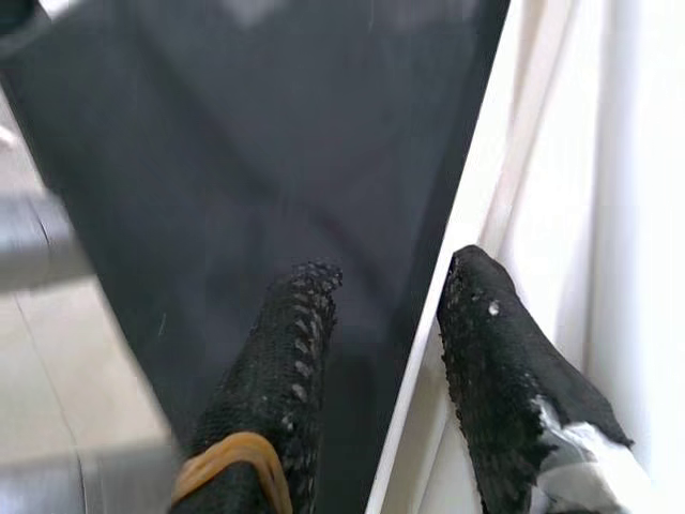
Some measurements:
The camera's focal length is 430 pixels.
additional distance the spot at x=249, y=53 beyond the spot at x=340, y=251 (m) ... 0.03
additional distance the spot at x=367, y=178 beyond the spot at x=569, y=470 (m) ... 0.10
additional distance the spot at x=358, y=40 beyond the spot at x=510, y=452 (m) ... 0.10
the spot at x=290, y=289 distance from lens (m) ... 0.08
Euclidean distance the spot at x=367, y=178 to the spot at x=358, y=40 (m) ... 0.06
